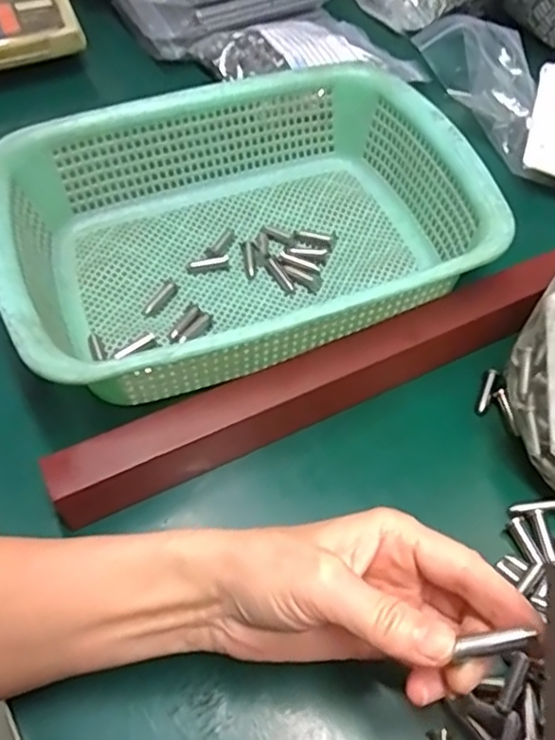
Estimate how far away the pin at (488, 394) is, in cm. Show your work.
Endpoints: (493, 368), (479, 415)
True span ≈ 3.1 cm
Span in the image = sqrt((493 - 479)^2 + (415 - 368)^2) = 49 px
Focal length ≈ 640 px
Depth = focal length * true span / span in the image = 640 * 3.1 / 49 = 40.5 cm
